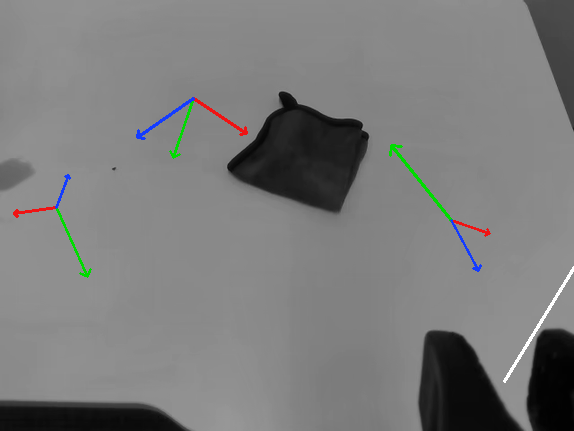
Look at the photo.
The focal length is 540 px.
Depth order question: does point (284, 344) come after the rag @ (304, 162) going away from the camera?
no
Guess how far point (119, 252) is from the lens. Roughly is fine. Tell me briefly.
The depth is 531 millimetres.
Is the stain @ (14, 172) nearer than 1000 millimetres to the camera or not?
yes
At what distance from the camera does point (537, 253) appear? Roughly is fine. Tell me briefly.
It's 548 millimetres away.
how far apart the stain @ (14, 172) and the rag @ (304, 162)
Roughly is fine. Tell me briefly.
roughly 304 millimetres
